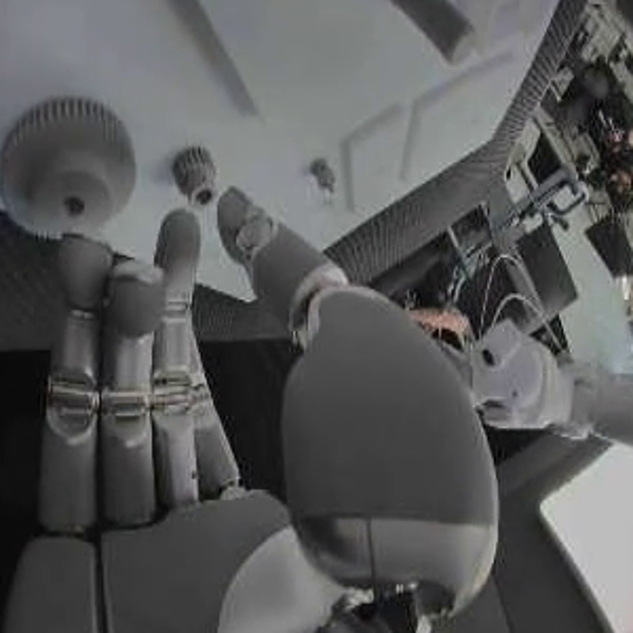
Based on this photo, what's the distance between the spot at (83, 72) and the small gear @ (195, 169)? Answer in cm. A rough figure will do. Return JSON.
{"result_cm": 7}
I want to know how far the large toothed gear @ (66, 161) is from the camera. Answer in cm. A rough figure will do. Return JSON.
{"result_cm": 7}
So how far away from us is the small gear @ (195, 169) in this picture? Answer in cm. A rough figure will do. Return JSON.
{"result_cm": 13}
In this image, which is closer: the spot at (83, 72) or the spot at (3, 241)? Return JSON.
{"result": "spot at (83, 72)"}
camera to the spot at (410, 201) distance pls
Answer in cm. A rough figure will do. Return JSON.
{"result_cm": 40}
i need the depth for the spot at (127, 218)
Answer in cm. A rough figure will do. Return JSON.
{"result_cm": 14}
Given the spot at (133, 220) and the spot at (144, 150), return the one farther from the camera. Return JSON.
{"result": "spot at (133, 220)"}
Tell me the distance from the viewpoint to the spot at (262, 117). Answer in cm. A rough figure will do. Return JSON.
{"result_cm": 13}
